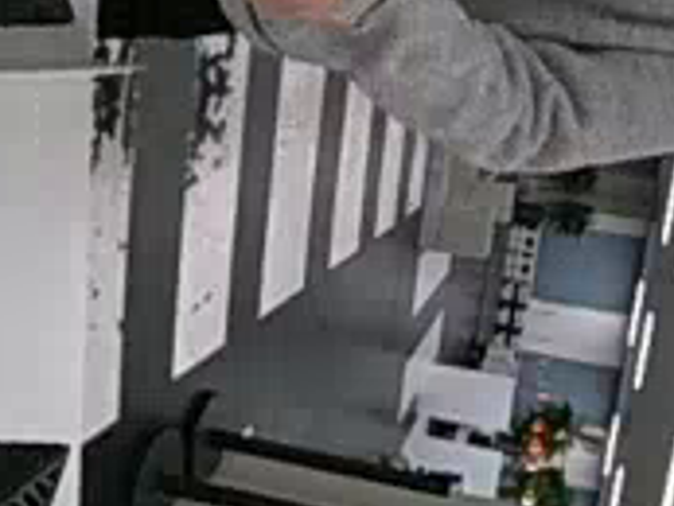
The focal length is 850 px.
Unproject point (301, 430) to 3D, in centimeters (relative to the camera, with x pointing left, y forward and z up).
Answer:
(17.5, 434.6, -90.3)

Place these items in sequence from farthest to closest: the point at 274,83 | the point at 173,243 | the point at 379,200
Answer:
the point at 379,200, the point at 274,83, the point at 173,243

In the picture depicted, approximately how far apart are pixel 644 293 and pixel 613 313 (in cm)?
102.3

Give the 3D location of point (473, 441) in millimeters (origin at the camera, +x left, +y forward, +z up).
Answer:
(-1336, 8251, -1843)

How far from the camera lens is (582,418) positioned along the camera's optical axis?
49.038 feet

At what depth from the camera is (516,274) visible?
49.748 ft

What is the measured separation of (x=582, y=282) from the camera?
14.95 metres

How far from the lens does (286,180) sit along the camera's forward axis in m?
3.46

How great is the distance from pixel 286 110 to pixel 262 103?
261mm

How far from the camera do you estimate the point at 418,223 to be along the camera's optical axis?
6.65 metres

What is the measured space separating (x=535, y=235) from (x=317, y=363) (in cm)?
1134.4

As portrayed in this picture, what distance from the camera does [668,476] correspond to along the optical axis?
8.87 meters

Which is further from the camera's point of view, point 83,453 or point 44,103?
point 83,453

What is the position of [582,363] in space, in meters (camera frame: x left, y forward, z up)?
(-4.384, 14.977, -1.979)

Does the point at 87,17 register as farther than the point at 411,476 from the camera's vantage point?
No

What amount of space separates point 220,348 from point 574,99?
92.40 inches

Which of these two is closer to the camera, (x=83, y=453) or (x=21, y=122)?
(x=21, y=122)

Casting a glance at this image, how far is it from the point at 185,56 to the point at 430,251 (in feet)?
15.93

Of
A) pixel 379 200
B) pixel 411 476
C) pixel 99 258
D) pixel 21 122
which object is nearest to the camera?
pixel 21 122

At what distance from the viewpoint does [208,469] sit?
3.09 meters

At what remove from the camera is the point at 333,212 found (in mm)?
4179

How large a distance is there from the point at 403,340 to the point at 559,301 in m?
8.81

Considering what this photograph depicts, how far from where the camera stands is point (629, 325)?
583.53 inches
